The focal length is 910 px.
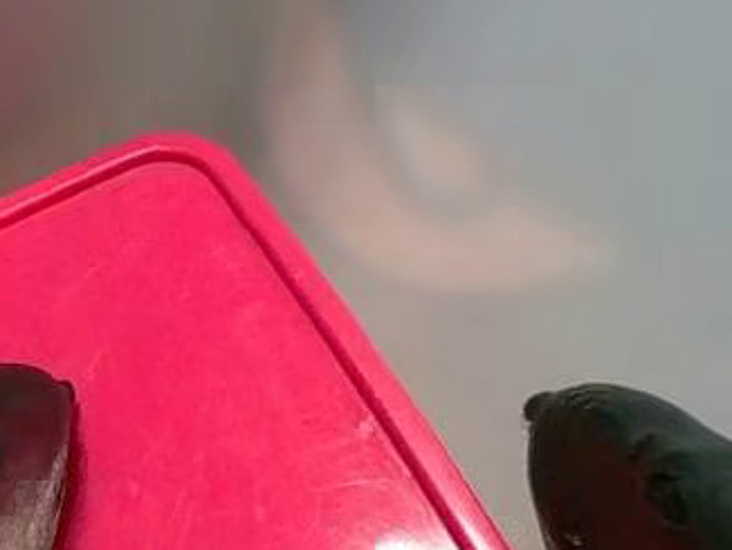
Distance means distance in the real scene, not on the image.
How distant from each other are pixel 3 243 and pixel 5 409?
0.04 meters

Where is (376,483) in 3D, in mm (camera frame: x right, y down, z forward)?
(1, 23, 99)

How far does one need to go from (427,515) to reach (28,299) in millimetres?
59

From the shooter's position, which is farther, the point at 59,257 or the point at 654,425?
the point at 59,257

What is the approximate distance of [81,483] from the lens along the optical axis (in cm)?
9.9

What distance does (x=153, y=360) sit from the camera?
11.0cm

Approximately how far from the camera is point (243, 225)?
122 mm

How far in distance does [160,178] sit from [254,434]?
1.68 inches

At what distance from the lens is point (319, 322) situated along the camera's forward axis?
112 mm

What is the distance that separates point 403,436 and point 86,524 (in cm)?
3.7

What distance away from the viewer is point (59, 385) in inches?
3.98

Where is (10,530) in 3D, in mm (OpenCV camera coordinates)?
(-31, 22, 75)

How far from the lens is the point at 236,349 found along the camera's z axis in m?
0.11

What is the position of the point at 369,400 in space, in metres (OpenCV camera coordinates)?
(0.000, 0.015, 0.106)

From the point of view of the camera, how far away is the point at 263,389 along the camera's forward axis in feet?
0.35

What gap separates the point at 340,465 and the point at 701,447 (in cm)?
3.7

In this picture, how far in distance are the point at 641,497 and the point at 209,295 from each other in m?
0.06

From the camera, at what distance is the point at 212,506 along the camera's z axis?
98 millimetres

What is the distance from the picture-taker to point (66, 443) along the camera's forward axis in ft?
0.32
